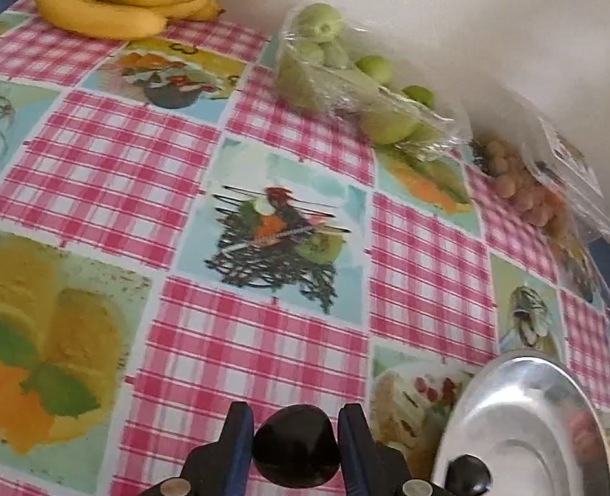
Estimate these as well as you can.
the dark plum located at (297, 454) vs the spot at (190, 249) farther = spot at (190, 249)
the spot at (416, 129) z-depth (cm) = 32.5
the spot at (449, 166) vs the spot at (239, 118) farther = spot at (449, 166)
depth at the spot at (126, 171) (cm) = 22.7
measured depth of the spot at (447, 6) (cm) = 35.7
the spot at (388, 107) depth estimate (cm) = 30.2
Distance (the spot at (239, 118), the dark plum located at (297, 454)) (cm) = 25.1
